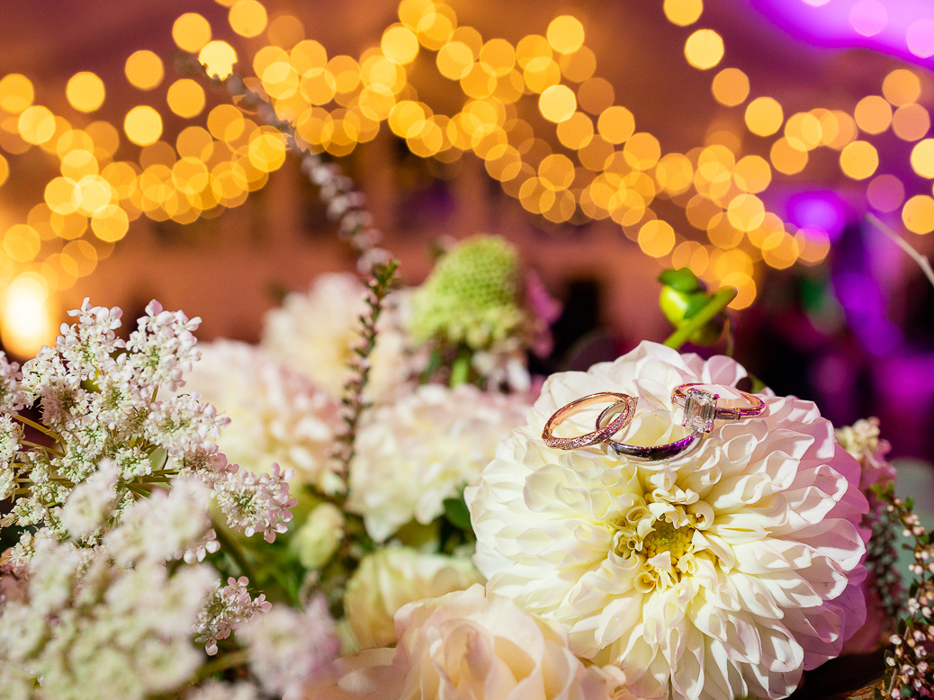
The camera is separated from the white flower cluster at column 427, row 451 by 0.23 m.
Comparing the cream rose at column 478, row 696 and the surface at column 375, row 494, the more distant object is the surface at column 375, row 494.
The depth of the heather sprig at column 914, row 641 is 0.16 m.
